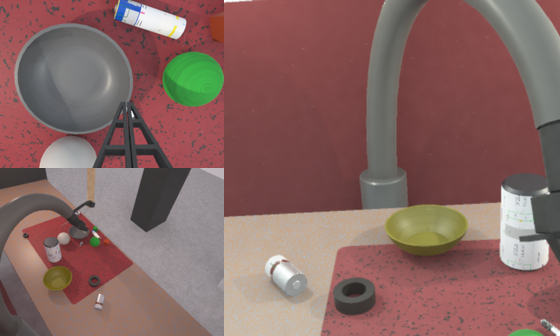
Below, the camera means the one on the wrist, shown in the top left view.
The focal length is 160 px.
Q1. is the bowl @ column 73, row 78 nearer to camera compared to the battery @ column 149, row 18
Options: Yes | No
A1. No

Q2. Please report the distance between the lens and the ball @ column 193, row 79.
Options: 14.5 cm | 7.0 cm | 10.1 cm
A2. 14.5 cm

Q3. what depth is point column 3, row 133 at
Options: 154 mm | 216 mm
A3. 216 mm

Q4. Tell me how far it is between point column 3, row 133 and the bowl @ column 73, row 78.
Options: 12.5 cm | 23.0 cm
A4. 12.5 cm

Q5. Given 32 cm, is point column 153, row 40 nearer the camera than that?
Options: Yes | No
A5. Yes

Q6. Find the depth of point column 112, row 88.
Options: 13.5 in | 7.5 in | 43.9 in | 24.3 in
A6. 7.5 in

